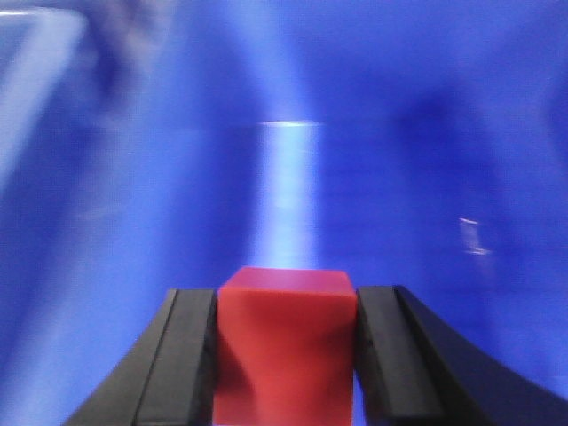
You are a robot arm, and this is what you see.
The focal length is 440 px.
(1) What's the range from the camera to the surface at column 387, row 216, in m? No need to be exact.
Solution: About 0.40 m from the camera.
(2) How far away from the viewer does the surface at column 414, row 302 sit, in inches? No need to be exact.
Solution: About 4 in.
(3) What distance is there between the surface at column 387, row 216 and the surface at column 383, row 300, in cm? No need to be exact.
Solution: Just about 31 cm.
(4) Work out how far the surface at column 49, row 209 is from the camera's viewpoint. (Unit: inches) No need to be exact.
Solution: Around 12 in.
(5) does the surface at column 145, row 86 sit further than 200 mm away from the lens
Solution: Yes
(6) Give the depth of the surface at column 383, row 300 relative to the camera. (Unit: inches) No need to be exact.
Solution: Close to 4 in.
